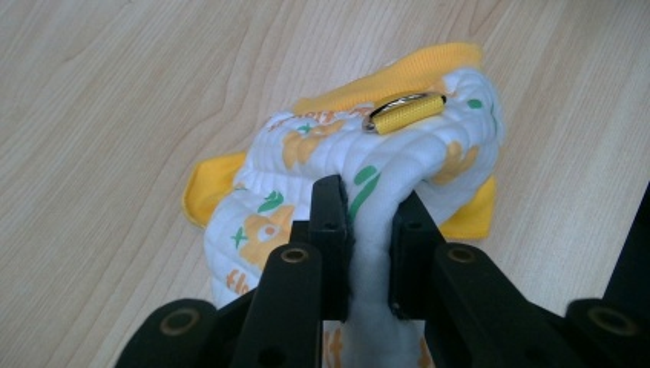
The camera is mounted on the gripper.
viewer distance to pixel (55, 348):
188 millimeters
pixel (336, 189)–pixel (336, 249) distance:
23 millimeters
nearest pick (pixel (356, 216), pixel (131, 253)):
pixel (356, 216)
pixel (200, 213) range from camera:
194 millimeters
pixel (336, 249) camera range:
78 millimeters
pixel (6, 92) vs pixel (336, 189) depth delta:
117 millimeters
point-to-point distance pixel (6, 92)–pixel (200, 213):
154 millimeters
